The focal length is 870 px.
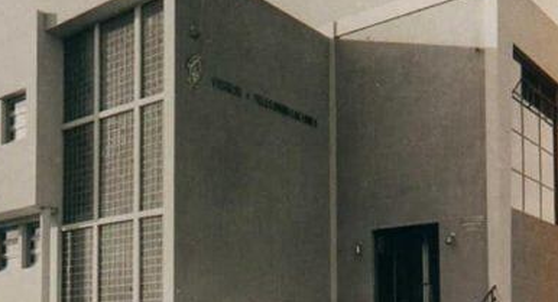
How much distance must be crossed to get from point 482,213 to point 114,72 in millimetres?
9436

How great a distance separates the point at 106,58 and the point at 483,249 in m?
10.2

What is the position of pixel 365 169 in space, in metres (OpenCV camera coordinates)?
(2.30, 0.51, 23.47)

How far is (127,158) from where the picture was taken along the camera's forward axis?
66.6 feet

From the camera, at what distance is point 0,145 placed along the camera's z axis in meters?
23.1

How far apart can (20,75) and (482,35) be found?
38.4 ft

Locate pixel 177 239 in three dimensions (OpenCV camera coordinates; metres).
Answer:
(-2.17, 1.87, 18.36)

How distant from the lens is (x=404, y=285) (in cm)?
2259

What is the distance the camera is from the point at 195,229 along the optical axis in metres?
19.0

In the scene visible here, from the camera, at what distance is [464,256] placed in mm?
21139

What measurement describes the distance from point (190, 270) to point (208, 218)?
135 centimetres

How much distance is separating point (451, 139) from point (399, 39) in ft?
10.7

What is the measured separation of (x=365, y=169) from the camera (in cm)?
2347

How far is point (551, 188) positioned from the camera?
24.7 metres

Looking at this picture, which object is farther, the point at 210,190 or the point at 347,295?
the point at 347,295

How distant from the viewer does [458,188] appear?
21482 mm

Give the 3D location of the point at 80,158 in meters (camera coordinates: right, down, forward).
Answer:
(-4.98, 0.18, 21.59)

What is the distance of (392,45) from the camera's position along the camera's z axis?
2342 centimetres

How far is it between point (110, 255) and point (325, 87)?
7.97 metres

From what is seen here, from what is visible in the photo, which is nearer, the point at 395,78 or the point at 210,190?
the point at 210,190
